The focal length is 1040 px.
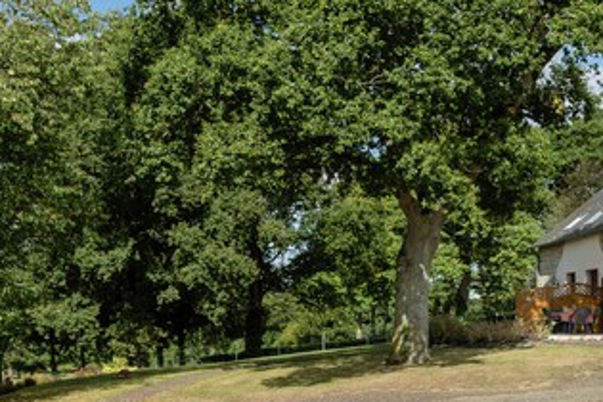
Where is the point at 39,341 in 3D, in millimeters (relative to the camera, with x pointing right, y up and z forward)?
(-10461, -5595, 42159)

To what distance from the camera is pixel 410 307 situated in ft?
95.4

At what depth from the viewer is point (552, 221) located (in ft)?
214

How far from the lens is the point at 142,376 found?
34.8 meters

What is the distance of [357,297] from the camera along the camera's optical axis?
5480 centimetres

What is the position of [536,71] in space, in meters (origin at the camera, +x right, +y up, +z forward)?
(6.44, 3.54, 27.99)

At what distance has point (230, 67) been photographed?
26166 millimetres

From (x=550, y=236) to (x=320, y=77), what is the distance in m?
26.3

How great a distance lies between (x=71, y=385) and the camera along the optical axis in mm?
32802

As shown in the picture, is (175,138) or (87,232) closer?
(175,138)

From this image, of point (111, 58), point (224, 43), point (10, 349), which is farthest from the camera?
point (10, 349)

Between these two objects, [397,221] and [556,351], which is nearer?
[556,351]

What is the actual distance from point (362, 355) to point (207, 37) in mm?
13060

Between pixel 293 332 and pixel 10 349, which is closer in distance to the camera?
pixel 10 349

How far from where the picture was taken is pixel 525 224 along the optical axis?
2177 inches

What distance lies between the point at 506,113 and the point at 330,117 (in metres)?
5.98

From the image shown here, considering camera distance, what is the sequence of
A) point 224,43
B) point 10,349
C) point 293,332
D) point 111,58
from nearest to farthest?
point 224,43
point 111,58
point 10,349
point 293,332

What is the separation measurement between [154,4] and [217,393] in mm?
12658

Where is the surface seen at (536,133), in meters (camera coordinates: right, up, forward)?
(6.20, 1.79, 27.00)

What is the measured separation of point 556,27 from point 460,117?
131 inches

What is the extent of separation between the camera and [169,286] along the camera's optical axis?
42.0 m

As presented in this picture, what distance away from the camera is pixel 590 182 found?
68.6 m

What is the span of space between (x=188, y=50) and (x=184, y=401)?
9.57m
